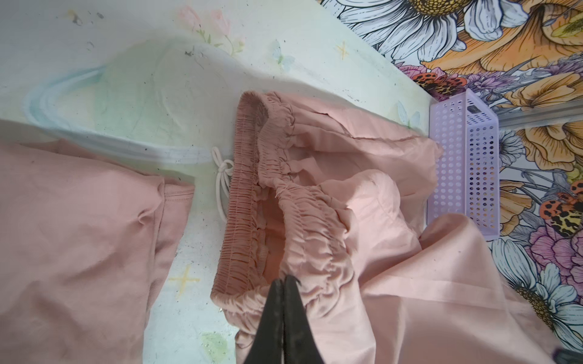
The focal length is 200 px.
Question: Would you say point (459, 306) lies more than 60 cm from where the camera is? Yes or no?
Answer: No.

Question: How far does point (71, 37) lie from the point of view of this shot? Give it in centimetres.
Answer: 19.2 cm.

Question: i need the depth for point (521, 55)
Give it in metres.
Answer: 0.429 m.

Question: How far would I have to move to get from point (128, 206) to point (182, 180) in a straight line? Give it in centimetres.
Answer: 5.9 cm.

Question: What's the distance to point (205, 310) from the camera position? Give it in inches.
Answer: 9.6 in.

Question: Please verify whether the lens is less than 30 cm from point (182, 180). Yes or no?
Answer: Yes.

